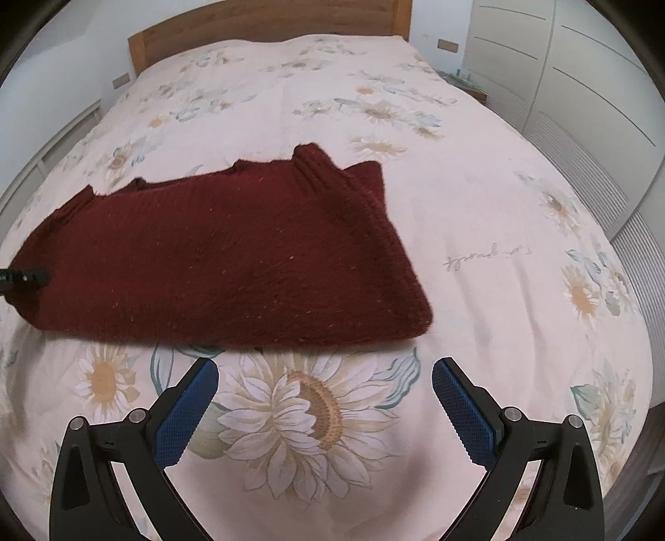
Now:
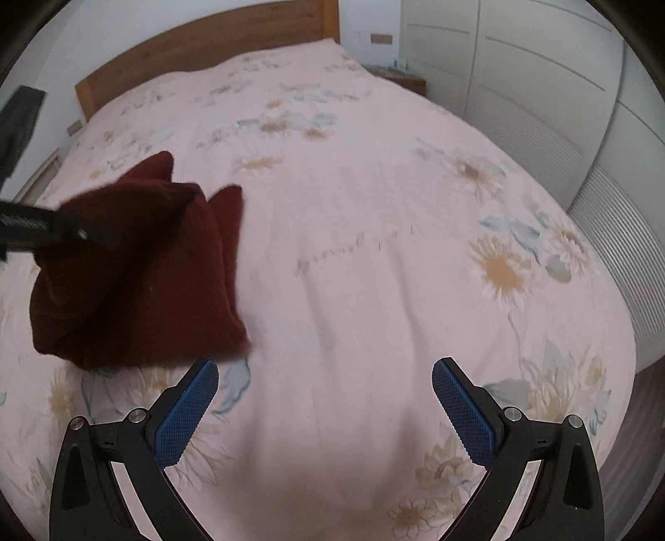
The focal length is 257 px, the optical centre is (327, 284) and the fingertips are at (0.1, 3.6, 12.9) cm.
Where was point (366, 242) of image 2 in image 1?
[499, 252]
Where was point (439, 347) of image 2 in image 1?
[551, 352]
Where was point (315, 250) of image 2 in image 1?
[462, 250]
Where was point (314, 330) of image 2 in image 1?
[471, 324]
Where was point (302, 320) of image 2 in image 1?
[460, 314]
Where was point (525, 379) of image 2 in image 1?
[596, 386]
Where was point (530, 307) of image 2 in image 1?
[598, 331]
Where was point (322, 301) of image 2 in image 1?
[475, 300]
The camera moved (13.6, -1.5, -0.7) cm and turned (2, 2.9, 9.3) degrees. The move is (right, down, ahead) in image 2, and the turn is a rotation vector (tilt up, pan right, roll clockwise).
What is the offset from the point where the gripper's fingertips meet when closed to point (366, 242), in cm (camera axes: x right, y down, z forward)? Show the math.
In image 1: (499, 252)
Lens distortion: too large to triangulate
Estimated depth ~ 26.3 cm
Right of the camera = (x - centre x) * depth / focal length = (366 - 327) * 26.3 / 257 = 4.0 cm
Down from the camera = (y - centre y) * depth / focal length = (242 - 284) * 26.3 / 257 = -4.3 cm
Offset = (right, down, depth) - fingertips = (4.0, -4.3, 26.3) - (0.1, 3.6, 12.9) = (3.9, -7.9, 13.4) cm
Between the fingers? no
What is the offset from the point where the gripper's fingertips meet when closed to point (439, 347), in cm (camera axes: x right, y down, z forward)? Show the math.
In image 1: (551, 352)
Lens distortion: too large to triangulate
Estimated depth ~ 20.0 cm
Right of the camera ~ 9.5 cm
Down from the camera ~ 5.3 cm
Offset = (right, down, depth) - fingertips = (9.5, 5.3, 20.0) - (0.1, 3.6, 12.9) = (9.4, 1.7, 7.1) cm
Between the fingers? no
